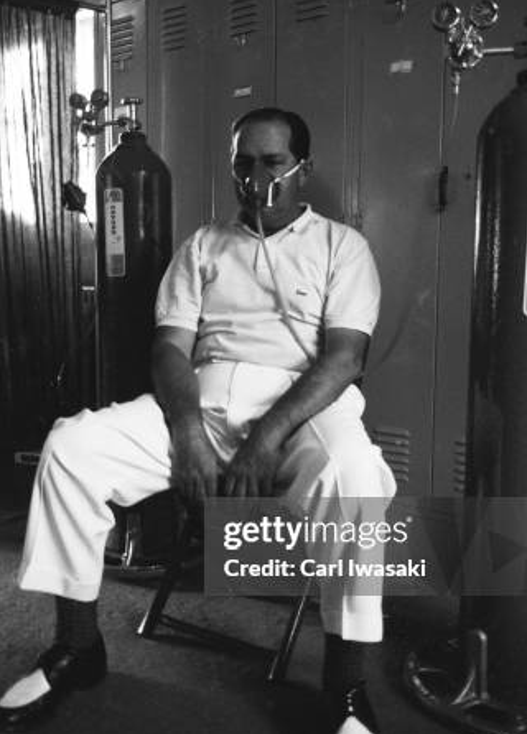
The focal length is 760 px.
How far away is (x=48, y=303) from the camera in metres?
4.03

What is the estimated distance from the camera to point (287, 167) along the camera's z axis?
217 cm

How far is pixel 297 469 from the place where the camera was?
1849 millimetres

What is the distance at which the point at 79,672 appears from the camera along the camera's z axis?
1823mm

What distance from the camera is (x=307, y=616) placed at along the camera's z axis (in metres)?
2.34

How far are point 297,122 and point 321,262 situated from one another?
0.41m

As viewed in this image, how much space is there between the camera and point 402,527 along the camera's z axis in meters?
2.90

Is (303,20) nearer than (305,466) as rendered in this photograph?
No

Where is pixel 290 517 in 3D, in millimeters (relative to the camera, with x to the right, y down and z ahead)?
(67, 375, 1898)

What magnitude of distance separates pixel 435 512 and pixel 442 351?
0.61 m

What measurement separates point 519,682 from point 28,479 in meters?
2.74

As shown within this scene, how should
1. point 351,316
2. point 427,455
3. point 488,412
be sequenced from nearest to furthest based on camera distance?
point 488,412
point 351,316
point 427,455

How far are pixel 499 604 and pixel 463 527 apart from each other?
0.19 meters

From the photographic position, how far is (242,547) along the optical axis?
2.05 metres

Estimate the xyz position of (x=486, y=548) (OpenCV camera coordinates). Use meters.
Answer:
(0.51, 0.42, 1.76)

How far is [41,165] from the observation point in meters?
3.88

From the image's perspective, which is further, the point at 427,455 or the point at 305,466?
the point at 427,455

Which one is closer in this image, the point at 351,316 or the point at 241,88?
the point at 351,316

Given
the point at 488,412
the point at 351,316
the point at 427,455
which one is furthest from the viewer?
the point at 427,455

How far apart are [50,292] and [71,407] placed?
0.63m

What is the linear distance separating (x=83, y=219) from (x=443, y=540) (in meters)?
2.51

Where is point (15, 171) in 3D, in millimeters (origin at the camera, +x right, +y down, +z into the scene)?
(-1237, -973, 3818)

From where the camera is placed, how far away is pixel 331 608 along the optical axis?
1.66 metres
